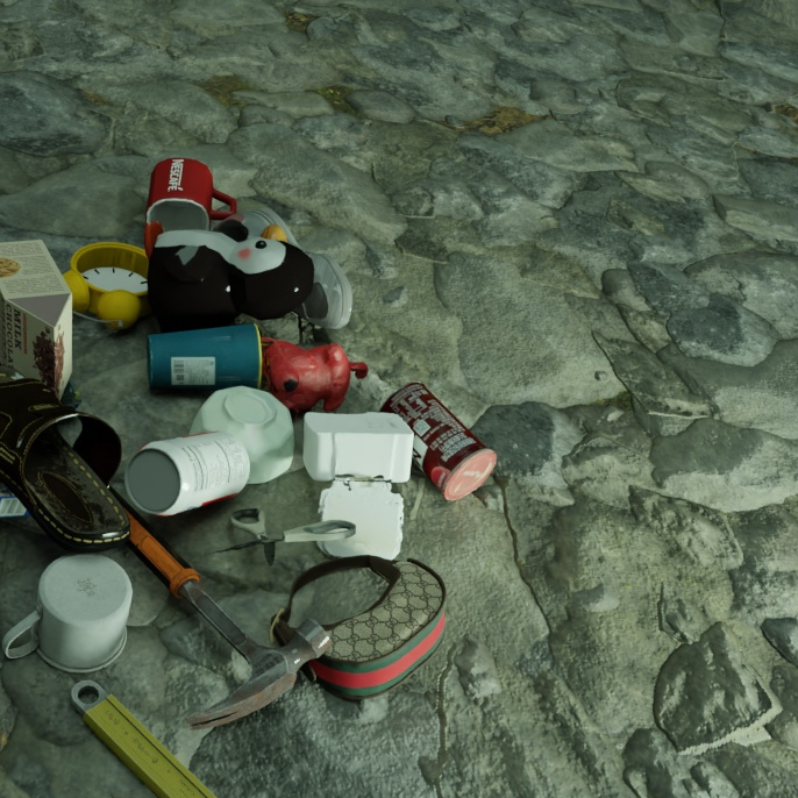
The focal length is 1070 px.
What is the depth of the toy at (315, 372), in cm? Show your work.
Opposite edges: (262, 373), (368, 373)
True size ≈ 12.0 cm
Apparent size = 368 - 262 = 106 px
Depth = focal length × true size / apparent size = 1070 × 12.0 / 106 = 121.1 cm
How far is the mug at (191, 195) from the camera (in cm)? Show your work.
Opposite edges: (146, 202), (237, 202)
True size ≈ 11.8 cm
Apparent size = 237 - 146 = 91 px
Depth = focal length × true size / apparent size = 1070 × 11.8 / 91 = 138.7 cm
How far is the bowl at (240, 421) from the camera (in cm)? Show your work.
Opposite edges: (209, 396), (291, 465)
True size ≈ 11.4 cm
Apparent size = √((291 - 209)² + (465 - 396)²) = 107 px
Depth = focal length × true size / apparent size = 1070 × 11.4 / 107 = 114.0 cm
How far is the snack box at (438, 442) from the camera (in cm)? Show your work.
Opposite edges: (397, 390), (480, 486)
True size ≈ 13.8 cm
Apparent size = √((480 - 397)² + (486 - 390)²) = 127 px
Depth = focal length × true size / apparent size = 1070 × 13.8 / 127 = 116.3 cm
